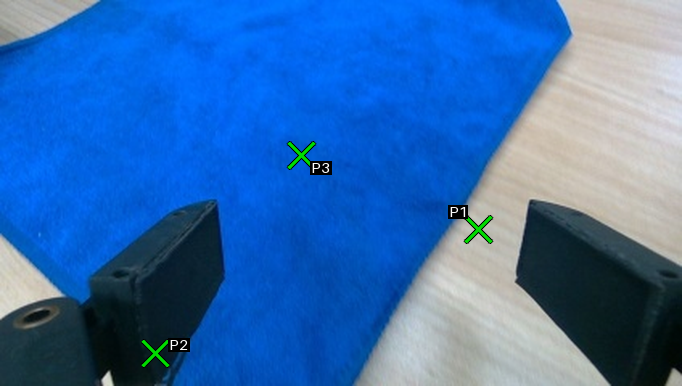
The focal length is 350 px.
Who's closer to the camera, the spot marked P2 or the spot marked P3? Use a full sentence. Between the spot marked P2 and the spot marked P3, the one closer to the camera is the spot marked P2.
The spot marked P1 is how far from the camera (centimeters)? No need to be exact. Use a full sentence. The distance from the camera to the spot marked P1 is 15 cm.
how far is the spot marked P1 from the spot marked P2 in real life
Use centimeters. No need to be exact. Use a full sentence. Measured point to point, the spot marked P2 and the spot marked P1 are 13 cm apart.
